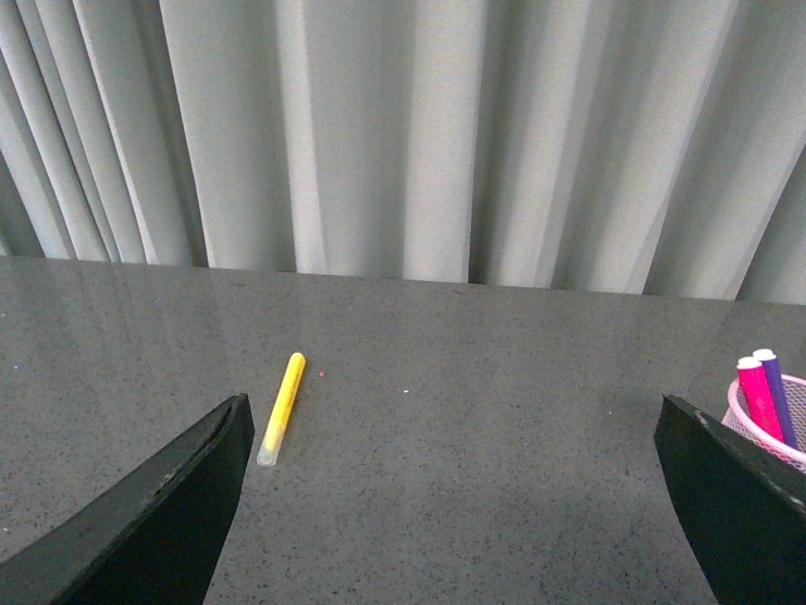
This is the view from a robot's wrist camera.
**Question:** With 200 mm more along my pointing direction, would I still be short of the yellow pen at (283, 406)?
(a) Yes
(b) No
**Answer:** a

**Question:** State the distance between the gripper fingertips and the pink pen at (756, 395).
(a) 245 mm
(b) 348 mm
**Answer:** b

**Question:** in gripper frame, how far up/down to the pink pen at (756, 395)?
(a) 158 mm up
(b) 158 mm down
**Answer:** b

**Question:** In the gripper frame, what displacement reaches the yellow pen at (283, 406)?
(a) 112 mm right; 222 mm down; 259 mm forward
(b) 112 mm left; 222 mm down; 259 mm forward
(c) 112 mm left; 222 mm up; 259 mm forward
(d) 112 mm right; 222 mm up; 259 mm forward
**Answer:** b

